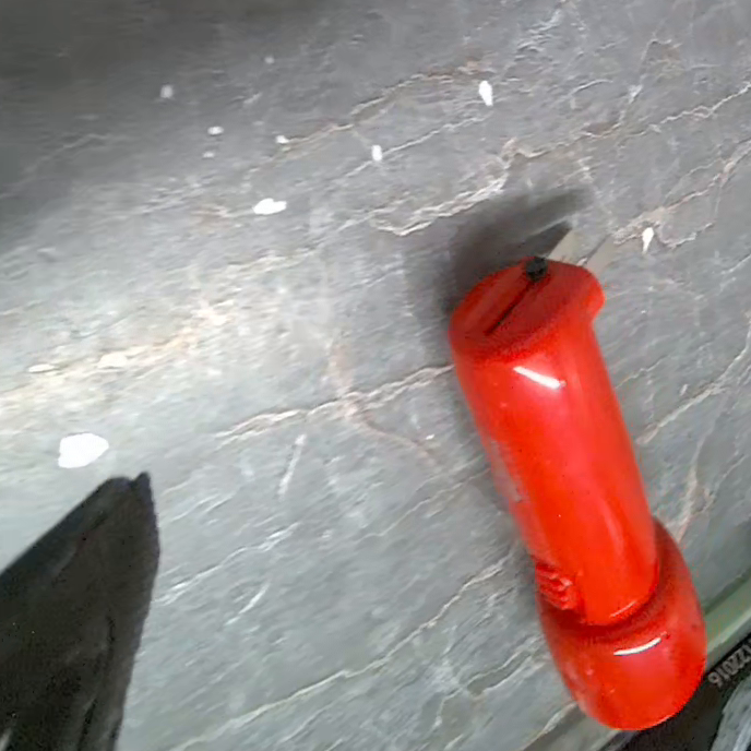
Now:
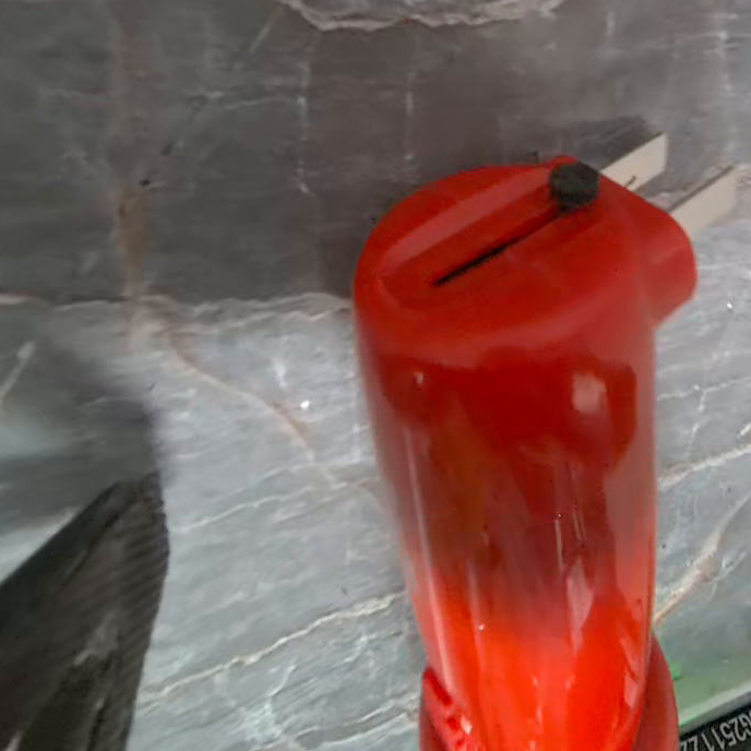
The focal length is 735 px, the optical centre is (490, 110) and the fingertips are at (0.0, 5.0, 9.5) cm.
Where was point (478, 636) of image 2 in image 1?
[561, 541]
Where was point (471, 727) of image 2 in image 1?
[568, 583]
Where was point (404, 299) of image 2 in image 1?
[472, 353]
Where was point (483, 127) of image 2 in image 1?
[484, 255]
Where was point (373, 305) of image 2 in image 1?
[462, 354]
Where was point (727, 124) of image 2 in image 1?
[604, 211]
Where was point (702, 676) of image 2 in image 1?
[727, 594]
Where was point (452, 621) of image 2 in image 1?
[547, 534]
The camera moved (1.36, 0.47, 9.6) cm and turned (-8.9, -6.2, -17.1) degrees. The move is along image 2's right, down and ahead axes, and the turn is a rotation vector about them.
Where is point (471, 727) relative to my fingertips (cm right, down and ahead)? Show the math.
In image 1: (568, 583)
Lens distortion: small
Without the rotation = (568, 583) rotated by (8.9, 6.2, 17.1) degrees = (522, 452)
Shift in y = 452 - 727 = -275 px
Pixels from centre = 452 - 110 = 342 px
Depth = (focal length * move down - pixels from centre * move ahead) / shift = (735 * 0.47 - 342 * 9.6) / (-275) = (345.45 - 3283.2) / (-275) = -2937.75 / (-275) = 10.7 cm
Right of the camera ~ -0.3 cm
Down from the camera ~ 8.4 cm
From the fingertips = (right, down, depth) - fingertips = (-0.3, 8.4, 10.7) - (0.0, 5.0, 9.5) = (-0.3, 3.4, 1.2) cm
Would closing now pinch that exact spot? no
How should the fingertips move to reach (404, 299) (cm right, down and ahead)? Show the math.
In image 1: (472, 353)
Lens distortion: small, but non-square pixels can throw off triangulation
Depth by eye ~ 8.0 cm
Right of the camera = (x - centre x) * depth / focal length = (404 - 490) * 8.0 / 735 = -0.9 cm
Down from the camera = (y - centre y) * depth / focal length = (299 - 110) * 8.0 / 735 = 2.1 cm
From the fingertips = (right, down, depth) - fingertips = (-0.9, 2.1, 8.0) - (0.0, 5.0, 9.5) = (-0.9, -2.9, -1.5) cm
Would closing now pinch that exact spot? no
